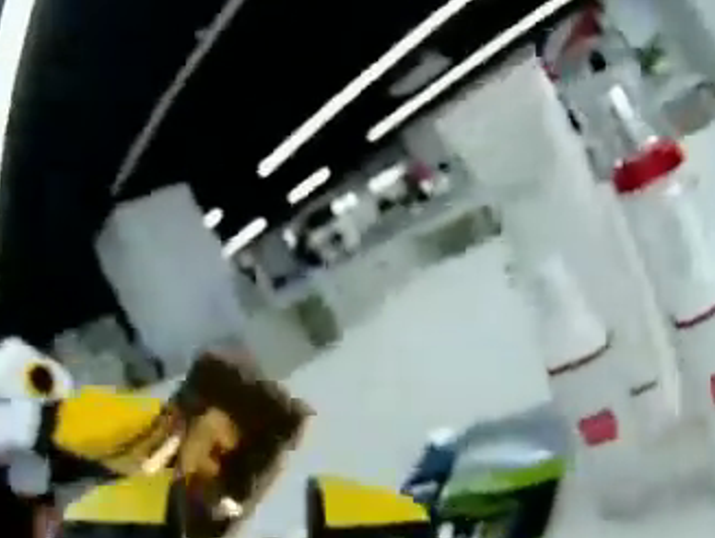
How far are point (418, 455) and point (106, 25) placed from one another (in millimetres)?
3023

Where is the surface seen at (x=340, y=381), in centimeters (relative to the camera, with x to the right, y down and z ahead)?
(-2.2, 15.9, 64.8)

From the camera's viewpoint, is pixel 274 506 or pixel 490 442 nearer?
pixel 490 442

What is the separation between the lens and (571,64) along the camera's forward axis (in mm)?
3900

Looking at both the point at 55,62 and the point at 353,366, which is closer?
the point at 353,366

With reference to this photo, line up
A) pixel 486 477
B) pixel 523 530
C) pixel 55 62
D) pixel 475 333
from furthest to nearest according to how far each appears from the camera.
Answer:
pixel 55 62 > pixel 475 333 > pixel 486 477 > pixel 523 530

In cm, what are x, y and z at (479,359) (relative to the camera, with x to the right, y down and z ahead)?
(12.3, 8.7, 44.2)

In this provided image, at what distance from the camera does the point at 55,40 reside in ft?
7.047

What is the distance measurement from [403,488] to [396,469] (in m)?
0.036

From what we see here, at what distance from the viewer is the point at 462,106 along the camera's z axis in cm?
20.2

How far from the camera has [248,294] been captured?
14.111 ft

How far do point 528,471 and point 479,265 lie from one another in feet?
2.178

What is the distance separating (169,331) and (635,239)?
4272 mm

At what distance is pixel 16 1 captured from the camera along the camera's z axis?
1333mm

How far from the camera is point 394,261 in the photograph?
286.4cm

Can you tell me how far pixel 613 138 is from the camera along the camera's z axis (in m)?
0.171

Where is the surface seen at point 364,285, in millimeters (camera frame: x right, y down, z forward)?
(43, 103, 2949)

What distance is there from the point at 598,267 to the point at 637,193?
0.120 feet

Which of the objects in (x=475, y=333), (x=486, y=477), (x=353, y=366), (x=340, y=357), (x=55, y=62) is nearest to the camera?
(x=486, y=477)

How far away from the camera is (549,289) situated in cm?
16.0

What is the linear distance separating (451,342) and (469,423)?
0.704 ft

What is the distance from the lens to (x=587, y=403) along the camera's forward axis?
154mm

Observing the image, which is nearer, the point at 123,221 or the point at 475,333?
the point at 475,333
